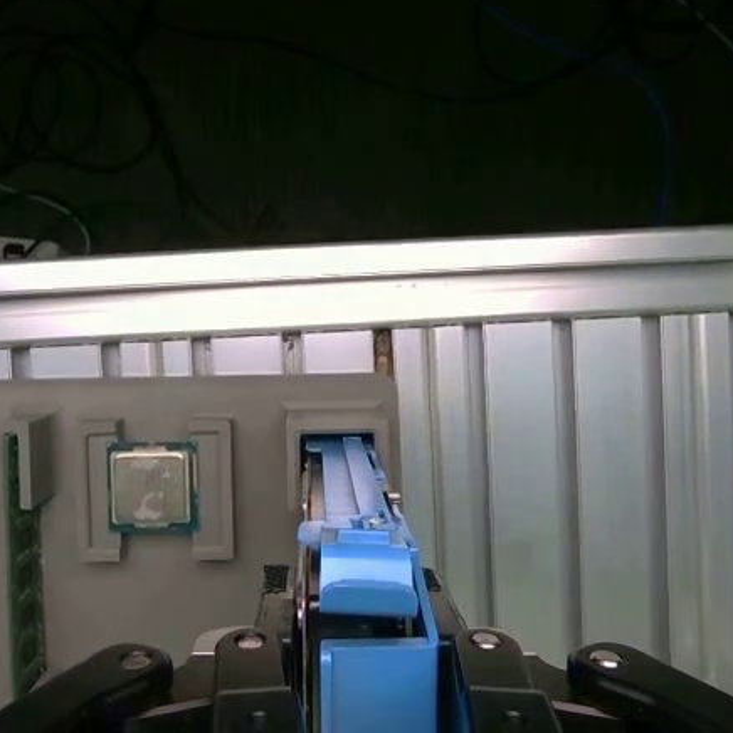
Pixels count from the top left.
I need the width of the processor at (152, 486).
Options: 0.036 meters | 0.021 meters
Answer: 0.036 meters
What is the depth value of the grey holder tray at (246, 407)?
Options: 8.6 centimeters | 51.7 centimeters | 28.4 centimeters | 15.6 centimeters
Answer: 28.4 centimeters
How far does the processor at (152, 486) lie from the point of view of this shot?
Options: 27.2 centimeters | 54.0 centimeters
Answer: 27.2 centimeters
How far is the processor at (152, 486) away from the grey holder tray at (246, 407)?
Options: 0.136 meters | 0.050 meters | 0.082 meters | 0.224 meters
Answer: 0.050 meters
